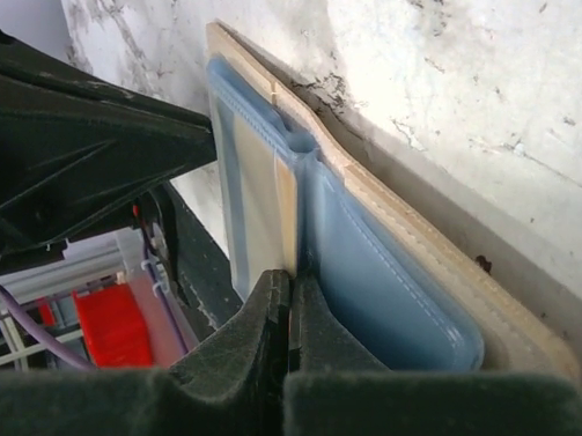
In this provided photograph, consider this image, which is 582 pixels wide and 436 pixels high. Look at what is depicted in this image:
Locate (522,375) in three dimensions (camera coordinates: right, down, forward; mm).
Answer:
(16, 11, 33)

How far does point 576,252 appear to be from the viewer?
0.247ft

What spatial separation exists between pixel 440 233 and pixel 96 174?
138mm

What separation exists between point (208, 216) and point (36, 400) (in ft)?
0.762

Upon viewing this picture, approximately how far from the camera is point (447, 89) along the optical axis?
0.090 metres

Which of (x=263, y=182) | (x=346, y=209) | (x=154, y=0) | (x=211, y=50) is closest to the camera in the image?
(x=346, y=209)

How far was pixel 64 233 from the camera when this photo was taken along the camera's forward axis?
7.83 inches

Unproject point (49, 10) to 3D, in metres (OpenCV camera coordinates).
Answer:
(-0.276, -0.237, 0.583)

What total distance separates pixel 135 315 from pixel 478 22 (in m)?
0.752

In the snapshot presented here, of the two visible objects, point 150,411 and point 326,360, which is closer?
point 150,411

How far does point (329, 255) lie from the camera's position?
0.128 metres

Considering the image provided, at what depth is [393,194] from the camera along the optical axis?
106mm

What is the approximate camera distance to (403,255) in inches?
4.04

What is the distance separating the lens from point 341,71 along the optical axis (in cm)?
11.8

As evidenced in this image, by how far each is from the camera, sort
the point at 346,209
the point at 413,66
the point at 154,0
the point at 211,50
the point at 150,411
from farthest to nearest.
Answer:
the point at 154,0, the point at 211,50, the point at 346,209, the point at 413,66, the point at 150,411

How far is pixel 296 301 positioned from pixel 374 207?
2.8cm

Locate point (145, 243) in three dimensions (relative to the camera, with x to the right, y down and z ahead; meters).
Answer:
(-0.136, 0.024, 0.477)

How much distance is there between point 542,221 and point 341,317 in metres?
0.062

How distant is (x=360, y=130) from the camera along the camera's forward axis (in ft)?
0.385

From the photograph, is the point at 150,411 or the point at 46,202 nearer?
the point at 150,411

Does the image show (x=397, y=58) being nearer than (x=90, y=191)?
Yes

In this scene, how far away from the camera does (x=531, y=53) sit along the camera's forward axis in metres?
0.073

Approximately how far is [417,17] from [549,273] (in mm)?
51
